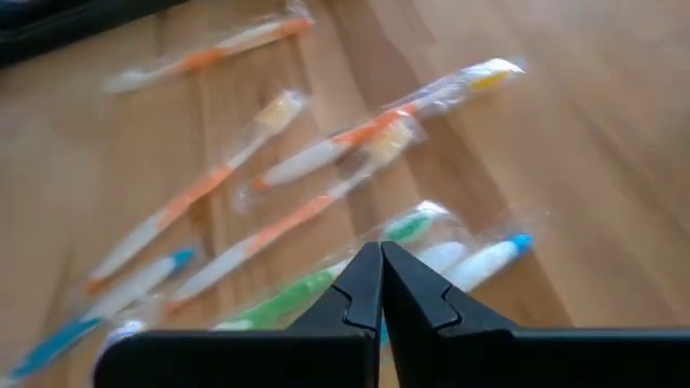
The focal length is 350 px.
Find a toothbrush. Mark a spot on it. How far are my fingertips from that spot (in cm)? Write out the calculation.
Where the fingertips would meet: pixel (385, 253), depth ≈ 10.9 cm
Toothbrush: pixel (272, 122), depth ≈ 24.3 cm
Forward = object depth - fingertip depth = 24.3 - 10.9 = 13.4 cm
Right of the fingertips ≈ -6.6 cm
Down from the fingertips ≈ -6.8 cm
Distance = sqrt(forward^2 + right^2 + down^2) = sqrt(13.4^2 + (-6.6)^2 + (-6.8)^2) = 16.4 cm
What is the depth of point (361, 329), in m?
0.06
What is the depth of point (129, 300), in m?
0.21
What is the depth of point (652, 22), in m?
0.23
